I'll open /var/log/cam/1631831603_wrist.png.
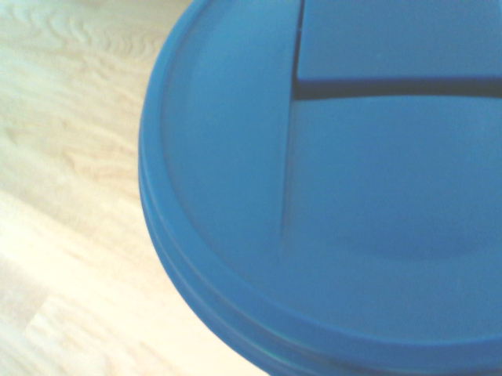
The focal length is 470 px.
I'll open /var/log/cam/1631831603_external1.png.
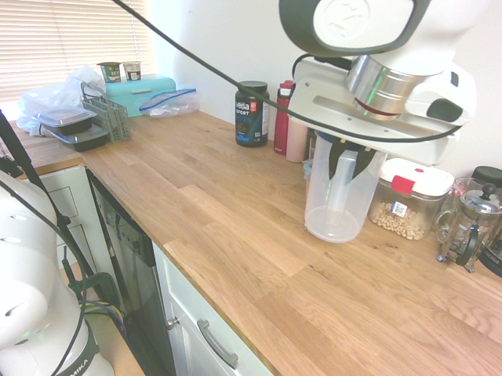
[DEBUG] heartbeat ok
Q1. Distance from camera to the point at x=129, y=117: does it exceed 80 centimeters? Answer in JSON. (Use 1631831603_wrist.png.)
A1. {"answer": false}

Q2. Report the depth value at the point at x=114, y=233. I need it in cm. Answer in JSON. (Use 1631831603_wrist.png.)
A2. {"answer_cm": 45.4}

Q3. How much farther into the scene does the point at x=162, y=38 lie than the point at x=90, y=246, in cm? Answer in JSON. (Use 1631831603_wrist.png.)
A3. {"answer_cm": 9.2}

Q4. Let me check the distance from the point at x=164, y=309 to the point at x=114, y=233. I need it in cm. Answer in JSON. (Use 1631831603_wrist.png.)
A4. {"answer_cm": 9.2}

